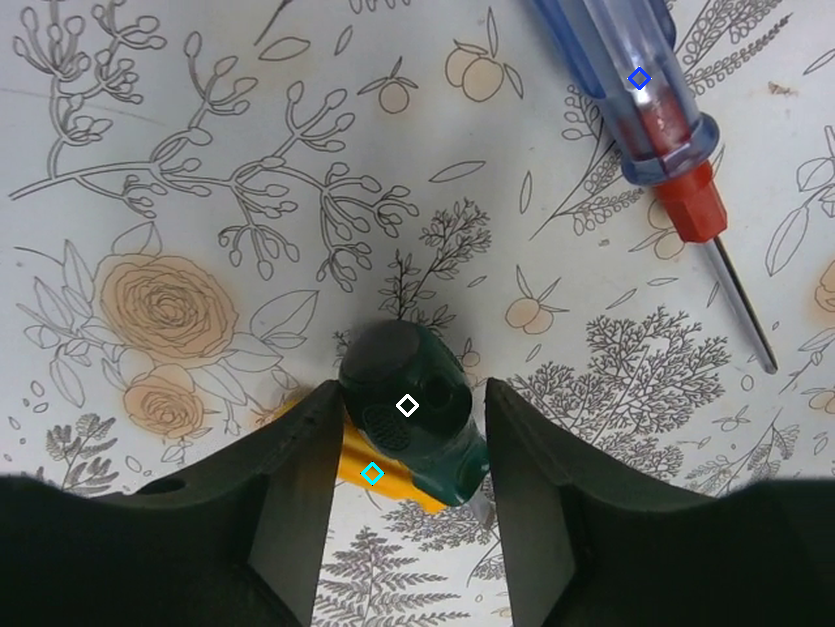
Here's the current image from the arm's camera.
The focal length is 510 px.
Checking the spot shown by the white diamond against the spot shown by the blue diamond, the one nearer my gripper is the spot shown by the white diamond.
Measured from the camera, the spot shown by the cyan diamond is 6.3 in away.
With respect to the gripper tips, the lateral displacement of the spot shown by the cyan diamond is 0.5 in left.
